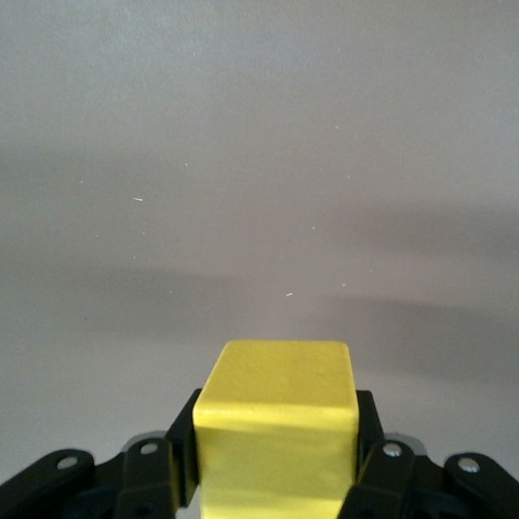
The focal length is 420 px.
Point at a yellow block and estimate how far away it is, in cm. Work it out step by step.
Location: (278, 417)
Endpoints: (195, 429), (358, 429)
Span in pixels = 358 - 195 = 163 px
Physical span ≈ 4.9 cm
Depth = focal length * physical span / span in pixels = 420 * 4.9 / 163 = 12.6 cm
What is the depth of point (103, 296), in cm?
31.2
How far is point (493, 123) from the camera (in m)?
0.258
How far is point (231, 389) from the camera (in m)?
0.133
